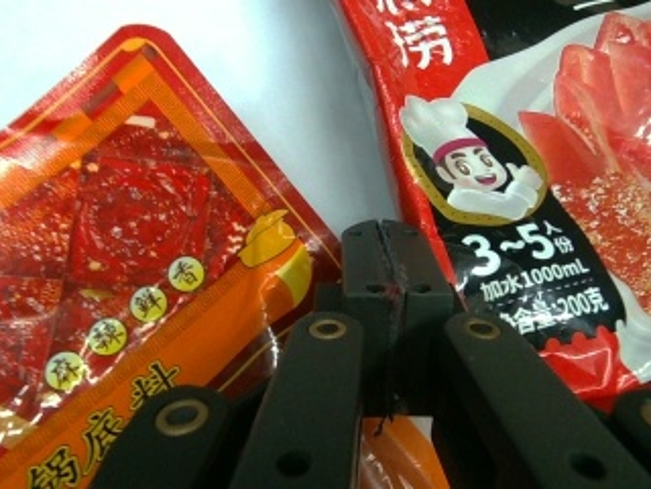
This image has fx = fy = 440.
> what depth is the spot at pixel (584, 35) at
Give it in cm.
Somewhere near 12.3 centimeters.
> Quick one: depth of the orange packet at (90, 306), in cm?
Around 10.4 centimeters.
> Quick one: depth of the tomato packet at (619, 204), in cm?
10.2 centimeters, roughly.
